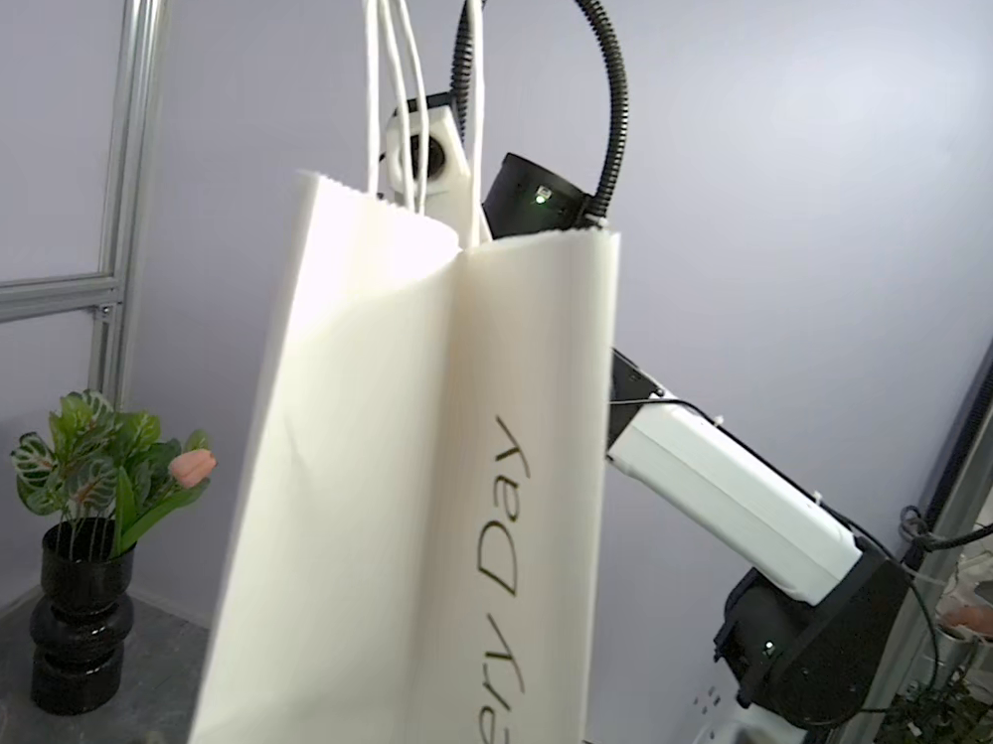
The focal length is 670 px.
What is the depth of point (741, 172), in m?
0.704
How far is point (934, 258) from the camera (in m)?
0.676
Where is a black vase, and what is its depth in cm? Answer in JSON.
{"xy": [84, 614], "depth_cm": 71.0}
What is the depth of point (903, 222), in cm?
67.7
